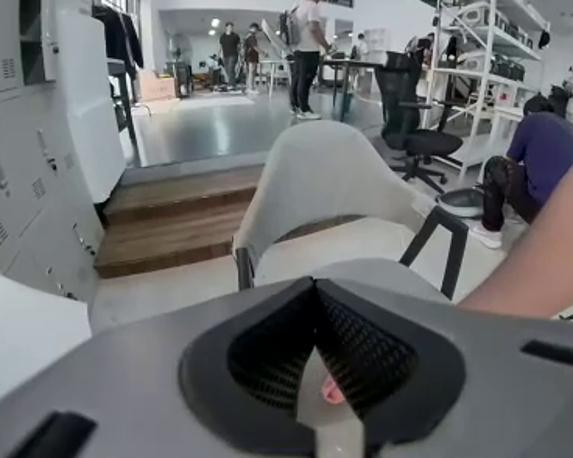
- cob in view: false
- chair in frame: true
